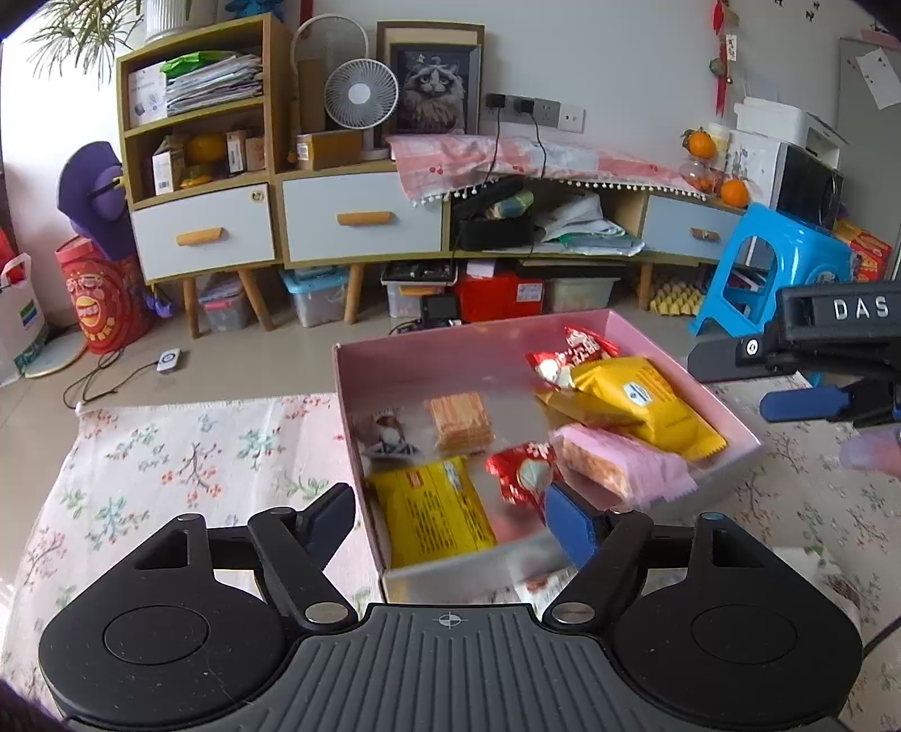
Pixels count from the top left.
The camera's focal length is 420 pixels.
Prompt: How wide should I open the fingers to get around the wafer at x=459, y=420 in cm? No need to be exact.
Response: 4

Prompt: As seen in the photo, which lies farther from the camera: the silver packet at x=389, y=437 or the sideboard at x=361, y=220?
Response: sideboard

